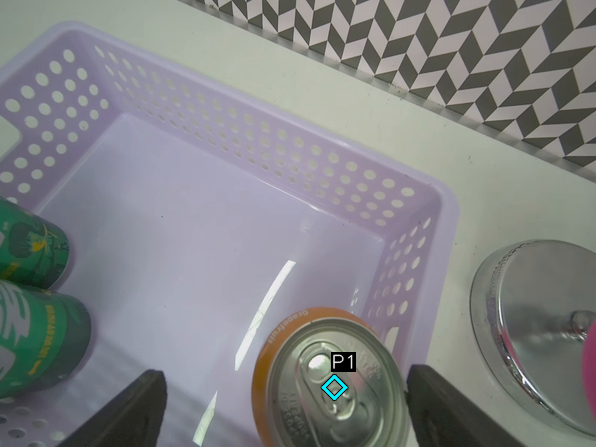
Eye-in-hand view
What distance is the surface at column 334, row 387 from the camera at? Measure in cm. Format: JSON {"answer_cm": 9.4}
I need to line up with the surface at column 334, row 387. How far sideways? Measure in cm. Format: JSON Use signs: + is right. {"right_cm": 2.1}
